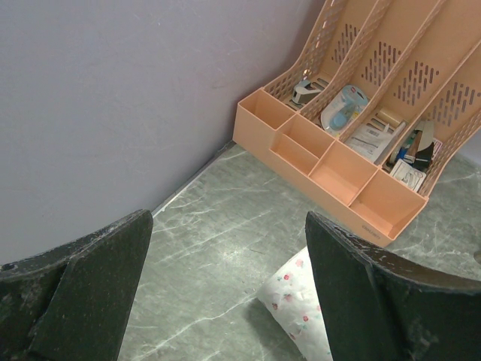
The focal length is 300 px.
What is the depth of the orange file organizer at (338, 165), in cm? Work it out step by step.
True size ≈ 33.5 cm
Opposite edges: (310, 35), (459, 148)
Size in pixels = sqrt((459 - 310)^2 + (148 - 35)^2) = 187 px
Distance from the camera = focal length * true size / size in pixels = 300 * 33.5 / 187 = 53.7 cm
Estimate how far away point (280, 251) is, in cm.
45.0
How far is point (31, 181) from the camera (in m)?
0.27
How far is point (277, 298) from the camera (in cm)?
33.7
